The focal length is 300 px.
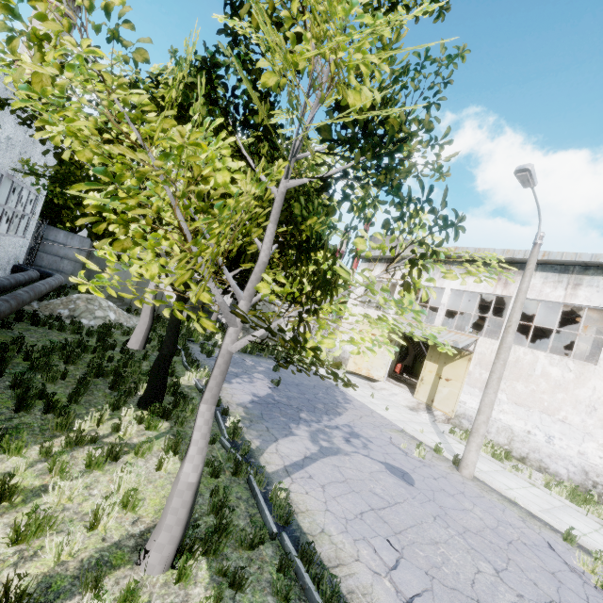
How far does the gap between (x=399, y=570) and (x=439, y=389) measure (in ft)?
49.6

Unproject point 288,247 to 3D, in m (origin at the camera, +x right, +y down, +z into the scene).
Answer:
(-0.23, -0.96, 5.34)

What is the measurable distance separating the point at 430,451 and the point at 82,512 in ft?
37.4

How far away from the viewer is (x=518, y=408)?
1509 cm

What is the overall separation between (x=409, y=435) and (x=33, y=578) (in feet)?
41.1

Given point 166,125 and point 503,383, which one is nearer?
point 166,125

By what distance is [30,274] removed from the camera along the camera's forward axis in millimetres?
14469

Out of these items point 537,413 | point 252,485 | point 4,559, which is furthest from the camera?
point 537,413

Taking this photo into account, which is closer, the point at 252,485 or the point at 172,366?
the point at 252,485

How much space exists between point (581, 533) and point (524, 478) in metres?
3.13

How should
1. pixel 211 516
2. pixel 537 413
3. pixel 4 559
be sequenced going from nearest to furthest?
pixel 4 559, pixel 211 516, pixel 537 413

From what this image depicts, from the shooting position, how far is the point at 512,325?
10.6m

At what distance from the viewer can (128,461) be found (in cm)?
531

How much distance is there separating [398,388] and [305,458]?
49.8 ft

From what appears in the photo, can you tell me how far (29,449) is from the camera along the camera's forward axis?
206 inches

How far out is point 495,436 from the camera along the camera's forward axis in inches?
613

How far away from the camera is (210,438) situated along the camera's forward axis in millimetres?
7242

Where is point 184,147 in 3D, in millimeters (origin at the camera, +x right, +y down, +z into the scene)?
(-884, -1161, 2271)

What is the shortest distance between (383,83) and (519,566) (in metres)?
10.1

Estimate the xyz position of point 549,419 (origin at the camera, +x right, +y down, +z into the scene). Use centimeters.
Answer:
(1153, 549, 1400)

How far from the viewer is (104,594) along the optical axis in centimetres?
308

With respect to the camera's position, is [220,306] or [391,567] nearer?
[220,306]

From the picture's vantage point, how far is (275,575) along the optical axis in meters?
4.39
